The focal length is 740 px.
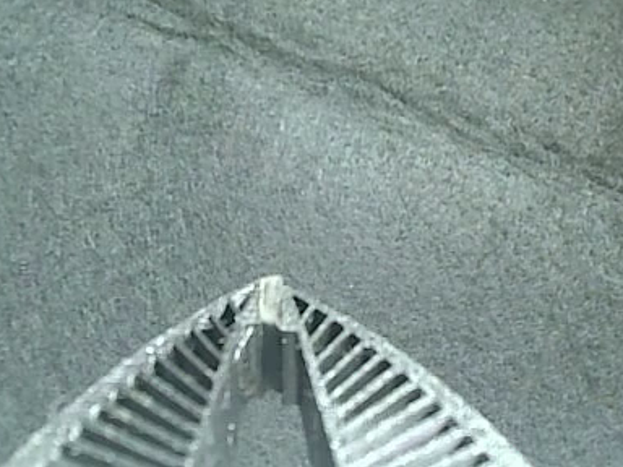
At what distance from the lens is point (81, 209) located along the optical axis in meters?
0.17

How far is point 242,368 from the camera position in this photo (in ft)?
0.38

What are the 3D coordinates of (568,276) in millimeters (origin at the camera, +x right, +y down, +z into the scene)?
(64, 11, 183)

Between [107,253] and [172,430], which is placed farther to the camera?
[107,253]

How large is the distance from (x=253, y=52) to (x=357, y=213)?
0.05 meters

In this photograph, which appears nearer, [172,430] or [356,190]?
[172,430]

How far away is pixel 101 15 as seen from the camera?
18.8 cm

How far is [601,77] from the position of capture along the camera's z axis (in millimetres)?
203

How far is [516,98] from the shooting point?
0.20m

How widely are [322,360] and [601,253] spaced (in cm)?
10.5

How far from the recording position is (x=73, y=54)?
18.3cm

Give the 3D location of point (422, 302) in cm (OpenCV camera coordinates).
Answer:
(2.6, 1.6, 17.5)

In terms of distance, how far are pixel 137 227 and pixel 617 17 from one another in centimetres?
15.0

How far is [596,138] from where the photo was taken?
0.20 metres

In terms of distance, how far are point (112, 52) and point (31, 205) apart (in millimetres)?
44

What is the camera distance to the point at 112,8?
189 millimetres

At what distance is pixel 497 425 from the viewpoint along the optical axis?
0.553ft

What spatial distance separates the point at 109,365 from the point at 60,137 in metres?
0.06

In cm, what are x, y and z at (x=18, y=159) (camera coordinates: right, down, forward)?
(-6.8, -1.7, 17.3)

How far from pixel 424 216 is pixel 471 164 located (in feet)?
0.07

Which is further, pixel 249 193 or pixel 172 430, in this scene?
pixel 249 193
